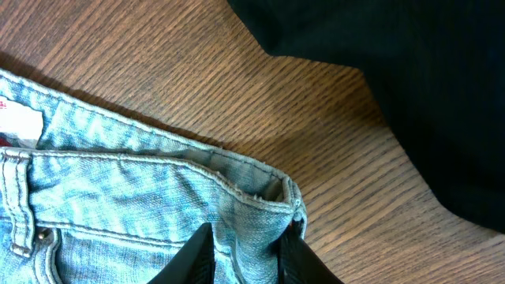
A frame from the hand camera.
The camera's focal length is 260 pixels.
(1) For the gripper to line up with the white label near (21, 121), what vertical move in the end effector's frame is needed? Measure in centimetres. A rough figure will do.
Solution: 3 up
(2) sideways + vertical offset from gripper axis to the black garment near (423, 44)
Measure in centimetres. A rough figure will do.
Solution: 6 right, 7 up
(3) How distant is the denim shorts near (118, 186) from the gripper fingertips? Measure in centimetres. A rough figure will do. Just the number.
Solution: 6
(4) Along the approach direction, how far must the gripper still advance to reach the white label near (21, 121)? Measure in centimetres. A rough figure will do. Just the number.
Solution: 4
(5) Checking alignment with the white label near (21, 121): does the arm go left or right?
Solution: left
